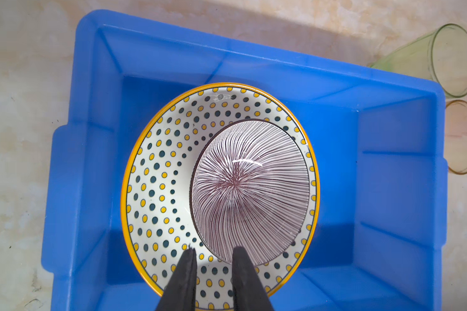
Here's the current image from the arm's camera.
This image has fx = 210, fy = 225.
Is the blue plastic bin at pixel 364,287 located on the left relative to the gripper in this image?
no

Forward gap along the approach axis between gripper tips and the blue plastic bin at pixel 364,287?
around 9.6 cm

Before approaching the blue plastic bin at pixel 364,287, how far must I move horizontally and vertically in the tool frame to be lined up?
right by 19.1 cm; down by 18.1 cm

